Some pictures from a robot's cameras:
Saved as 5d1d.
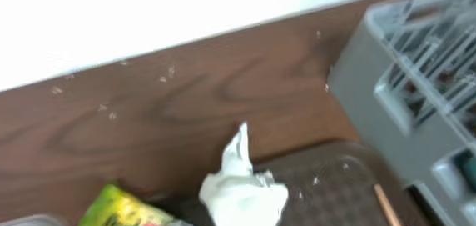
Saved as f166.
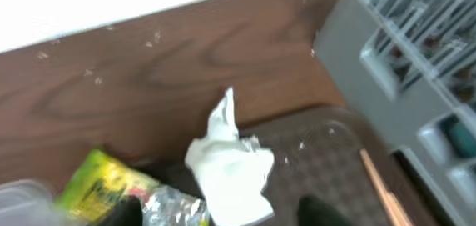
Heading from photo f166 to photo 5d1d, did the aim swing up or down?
up

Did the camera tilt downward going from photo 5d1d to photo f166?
yes

